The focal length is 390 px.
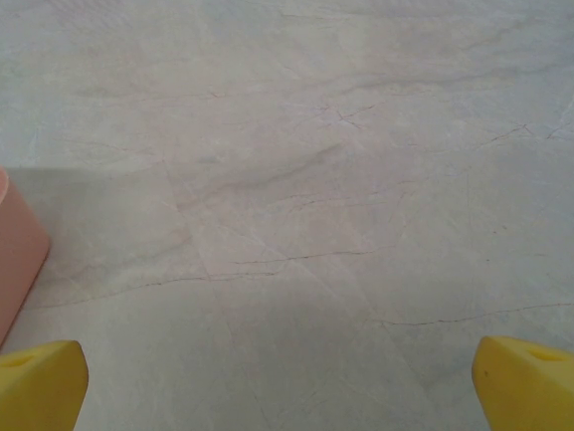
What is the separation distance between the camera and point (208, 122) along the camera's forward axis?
24.1 centimetres

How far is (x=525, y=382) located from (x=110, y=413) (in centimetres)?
13.8

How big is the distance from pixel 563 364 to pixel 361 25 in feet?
0.923

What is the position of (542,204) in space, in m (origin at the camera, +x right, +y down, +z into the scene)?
(0.121, -0.005, 0.188)

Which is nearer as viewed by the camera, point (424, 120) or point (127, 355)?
point (127, 355)

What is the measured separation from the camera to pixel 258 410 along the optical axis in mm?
142

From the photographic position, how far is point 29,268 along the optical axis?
17.4 centimetres

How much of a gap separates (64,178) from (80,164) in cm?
1.2

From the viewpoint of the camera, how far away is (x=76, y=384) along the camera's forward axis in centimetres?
8.8

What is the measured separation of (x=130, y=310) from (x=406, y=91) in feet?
0.661

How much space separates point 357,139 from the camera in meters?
0.223

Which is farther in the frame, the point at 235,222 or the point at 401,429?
the point at 235,222

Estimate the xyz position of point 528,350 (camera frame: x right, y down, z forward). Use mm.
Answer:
(50, 28, 82)

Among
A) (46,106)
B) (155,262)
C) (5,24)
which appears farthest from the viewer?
(5,24)

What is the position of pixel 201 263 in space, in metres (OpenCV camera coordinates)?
(-0.040, 0.022, 0.181)

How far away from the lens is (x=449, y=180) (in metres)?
0.201

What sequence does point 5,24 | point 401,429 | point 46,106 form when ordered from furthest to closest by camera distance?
point 5,24, point 46,106, point 401,429

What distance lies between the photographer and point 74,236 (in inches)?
7.71

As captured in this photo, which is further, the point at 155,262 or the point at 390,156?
the point at 390,156

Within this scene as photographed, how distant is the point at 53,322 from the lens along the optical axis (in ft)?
0.550

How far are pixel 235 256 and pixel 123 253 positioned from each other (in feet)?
0.182

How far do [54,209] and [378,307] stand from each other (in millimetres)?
176

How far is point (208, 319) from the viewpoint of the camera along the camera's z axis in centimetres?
16.5
